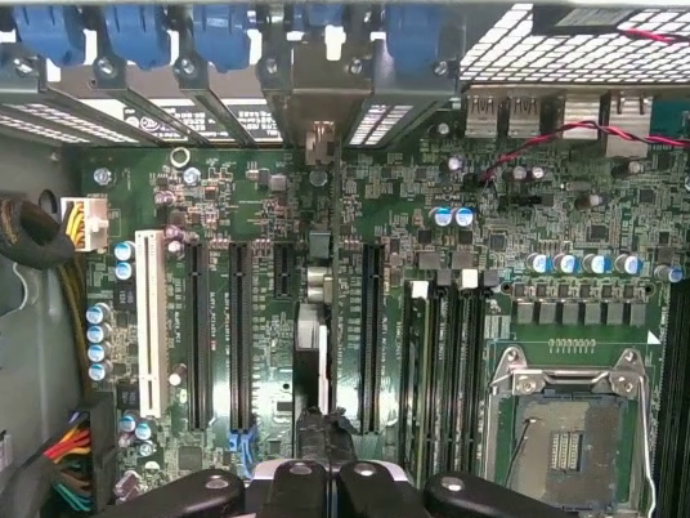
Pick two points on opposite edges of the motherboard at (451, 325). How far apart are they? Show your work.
Actual size ~ 27.4 cm
Edge pixels: (88, 300), (664, 341)
Apparent size = sqrt((664 - 88)**2 + (341 - 300)**2) = 577 px
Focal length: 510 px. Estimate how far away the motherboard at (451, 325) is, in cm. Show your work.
Depth = focal length * actual size / apparent size = 510 * 27.4 / 577 = 24.2 cm
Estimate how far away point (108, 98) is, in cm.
14.3
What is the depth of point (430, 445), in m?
0.24
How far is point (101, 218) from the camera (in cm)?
22.7
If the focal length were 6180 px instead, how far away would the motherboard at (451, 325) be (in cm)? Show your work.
Depth = focal length * actual size / apparent size = 6180 * 27.4 / 577 = 293.5 cm
